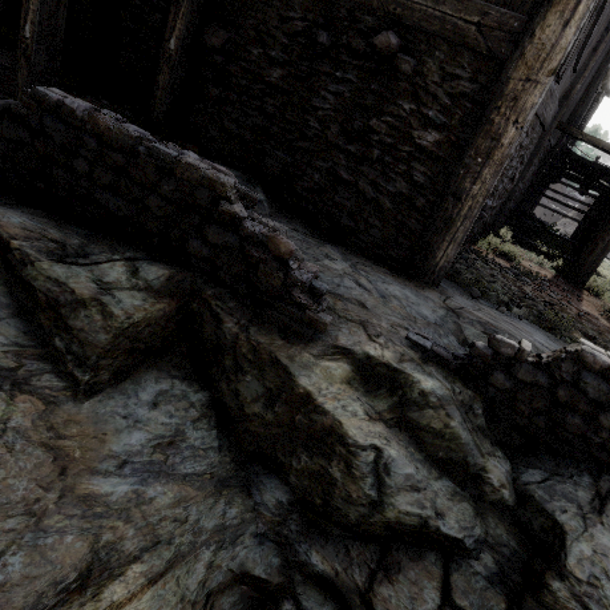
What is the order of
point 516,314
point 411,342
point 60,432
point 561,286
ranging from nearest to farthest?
point 60,432 < point 411,342 < point 516,314 < point 561,286

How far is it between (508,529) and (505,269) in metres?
5.57

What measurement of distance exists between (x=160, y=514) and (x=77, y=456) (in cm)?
65

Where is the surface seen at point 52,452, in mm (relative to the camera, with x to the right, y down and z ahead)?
(-1539, 907, 2472)

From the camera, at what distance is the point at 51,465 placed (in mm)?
2424

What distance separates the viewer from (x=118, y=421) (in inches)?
111

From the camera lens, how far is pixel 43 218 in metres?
3.46

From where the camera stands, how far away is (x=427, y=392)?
11.5 ft

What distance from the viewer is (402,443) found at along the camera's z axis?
3326 millimetres

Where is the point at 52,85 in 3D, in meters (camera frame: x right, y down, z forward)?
(-3.22, -2.76, 5.62)

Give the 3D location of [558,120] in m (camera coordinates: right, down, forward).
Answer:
(5.13, -3.67, 9.17)

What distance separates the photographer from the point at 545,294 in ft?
24.1

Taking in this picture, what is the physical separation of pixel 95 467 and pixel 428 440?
8.22 ft

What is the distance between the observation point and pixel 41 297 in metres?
2.78

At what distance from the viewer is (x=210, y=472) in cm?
311

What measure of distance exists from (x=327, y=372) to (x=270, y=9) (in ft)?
17.9

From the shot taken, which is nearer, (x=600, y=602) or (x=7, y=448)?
(x=7, y=448)

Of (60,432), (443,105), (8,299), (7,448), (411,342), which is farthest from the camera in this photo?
(443,105)

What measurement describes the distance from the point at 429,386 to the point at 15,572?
3.03 meters

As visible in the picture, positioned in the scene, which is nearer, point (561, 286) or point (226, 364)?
point (226, 364)

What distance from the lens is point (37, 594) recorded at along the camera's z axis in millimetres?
2026

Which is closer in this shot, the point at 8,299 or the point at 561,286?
the point at 8,299

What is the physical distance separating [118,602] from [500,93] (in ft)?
19.0
